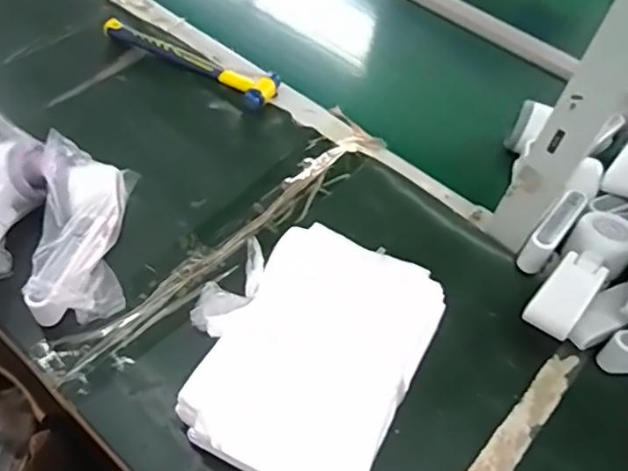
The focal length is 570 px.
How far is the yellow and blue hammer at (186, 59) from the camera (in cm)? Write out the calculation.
Edge pixels: (105, 32), (277, 93)
Real size across the line of sight ≈ 23.0 cm
Apparent size = √((277 − 105)² + (93 − 32)²) = 182 px
Depth = focal length × real size ÷ apparent size = 570 × 23.0 ÷ 182 = 72.0 cm
